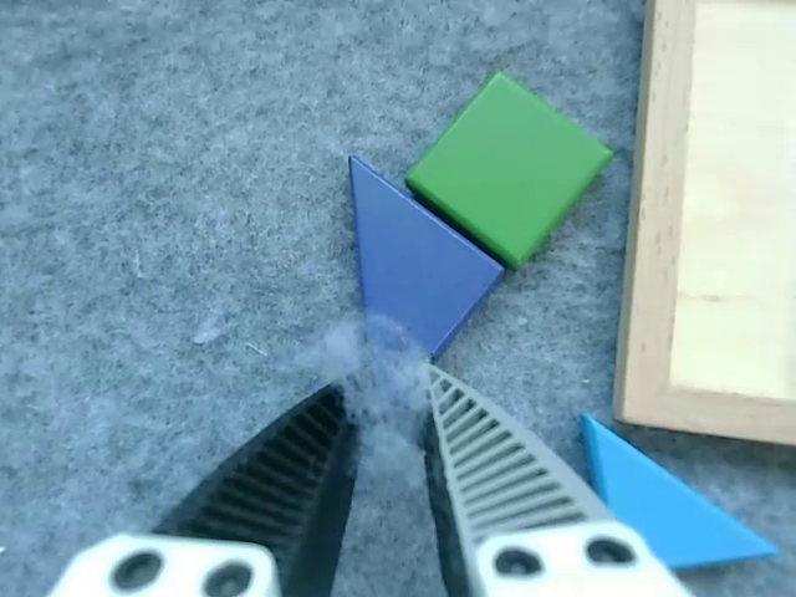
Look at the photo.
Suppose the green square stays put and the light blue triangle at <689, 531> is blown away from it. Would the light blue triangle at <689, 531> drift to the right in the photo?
yes

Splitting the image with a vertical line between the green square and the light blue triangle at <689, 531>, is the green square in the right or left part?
left

